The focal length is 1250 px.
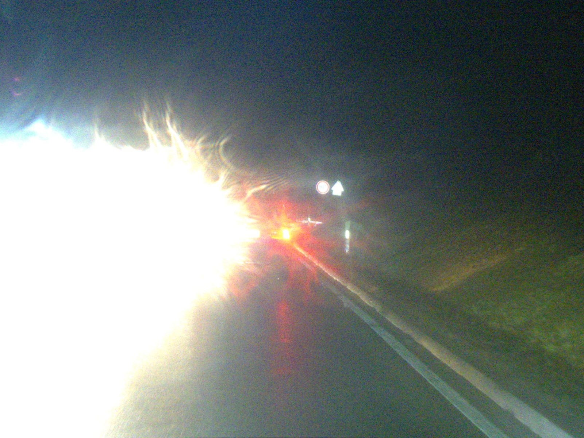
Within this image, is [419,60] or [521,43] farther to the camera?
[419,60]

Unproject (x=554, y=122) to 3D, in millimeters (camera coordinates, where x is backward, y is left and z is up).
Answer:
(-29595, -6199, 2267)

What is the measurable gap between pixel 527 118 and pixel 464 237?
4.91 meters

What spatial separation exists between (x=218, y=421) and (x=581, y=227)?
13.1 metres

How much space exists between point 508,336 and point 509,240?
9672mm

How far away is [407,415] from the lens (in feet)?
30.6

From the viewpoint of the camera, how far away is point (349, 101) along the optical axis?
56480 millimetres

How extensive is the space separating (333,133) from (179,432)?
48913 millimetres

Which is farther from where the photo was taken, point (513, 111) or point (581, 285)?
point (513, 111)

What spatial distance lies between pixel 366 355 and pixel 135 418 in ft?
14.7

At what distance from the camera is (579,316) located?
43.4 ft

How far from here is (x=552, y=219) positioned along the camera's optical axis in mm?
23090

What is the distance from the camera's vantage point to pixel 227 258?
888 inches

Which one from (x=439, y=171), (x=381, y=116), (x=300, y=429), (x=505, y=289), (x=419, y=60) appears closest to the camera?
(x=300, y=429)

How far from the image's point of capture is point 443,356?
13.0 m

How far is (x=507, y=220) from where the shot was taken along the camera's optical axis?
2590 cm

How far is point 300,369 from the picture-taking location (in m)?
11.6

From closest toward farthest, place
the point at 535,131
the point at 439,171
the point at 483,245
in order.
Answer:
the point at 483,245, the point at 535,131, the point at 439,171

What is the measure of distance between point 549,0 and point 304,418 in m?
18.3

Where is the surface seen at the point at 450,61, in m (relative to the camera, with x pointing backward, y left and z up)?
(-38.85, -4.91, 4.86)

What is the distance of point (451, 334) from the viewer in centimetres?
1355

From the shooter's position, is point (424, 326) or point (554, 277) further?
point (554, 277)

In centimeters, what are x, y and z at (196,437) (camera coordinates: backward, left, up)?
(-811, 62, -140)
